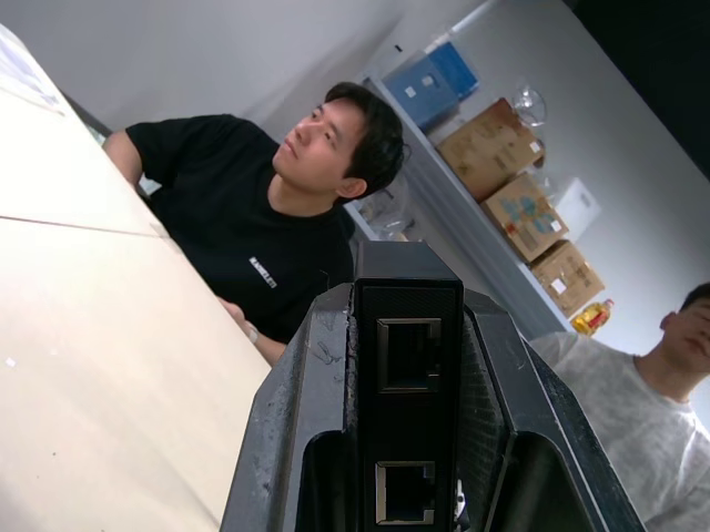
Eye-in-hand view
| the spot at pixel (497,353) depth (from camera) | 6.9 centimeters |
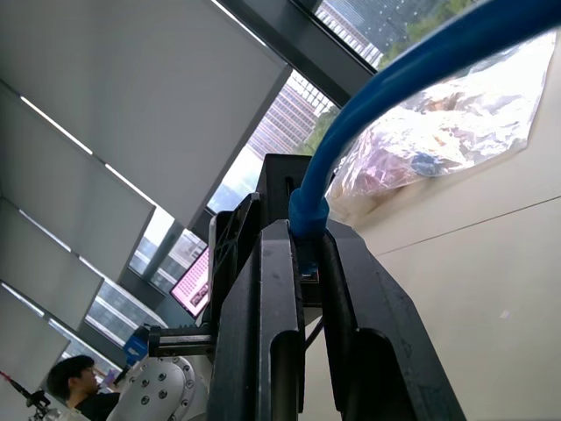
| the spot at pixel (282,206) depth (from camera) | 12.9 centimeters |
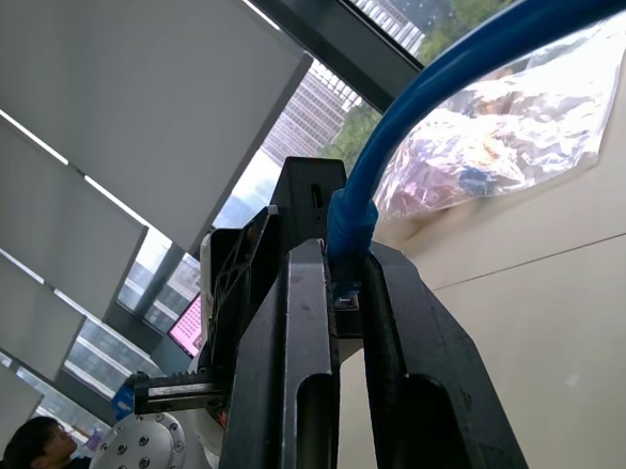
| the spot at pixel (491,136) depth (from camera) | 47.6 centimeters |
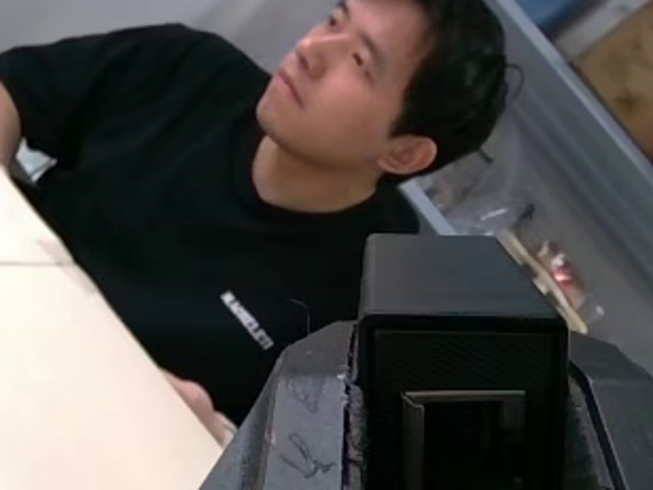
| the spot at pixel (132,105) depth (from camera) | 90.8 centimeters |
